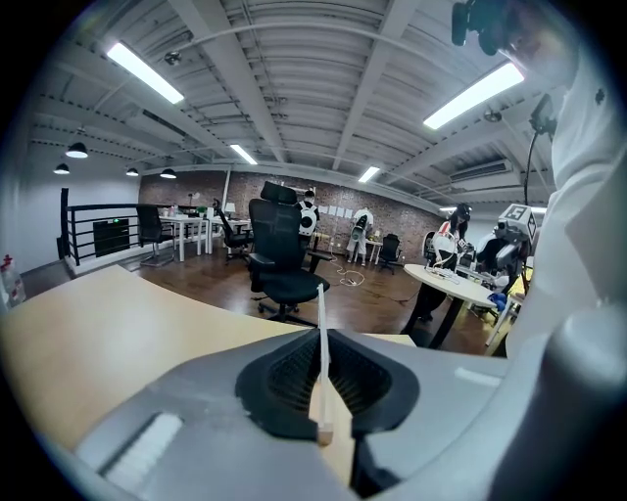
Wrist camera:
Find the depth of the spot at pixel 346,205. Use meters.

The depth is 4.392 m.

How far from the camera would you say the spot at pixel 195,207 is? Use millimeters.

The camera is 2780 mm from the spot at pixel 195,207.

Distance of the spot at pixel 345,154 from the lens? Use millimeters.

Estimated at 3166 mm.

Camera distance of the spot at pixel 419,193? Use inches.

Somewhere near 156.6 in.

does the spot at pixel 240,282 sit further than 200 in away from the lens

no

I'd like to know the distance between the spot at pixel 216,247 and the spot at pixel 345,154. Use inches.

About 151.2 in apart.

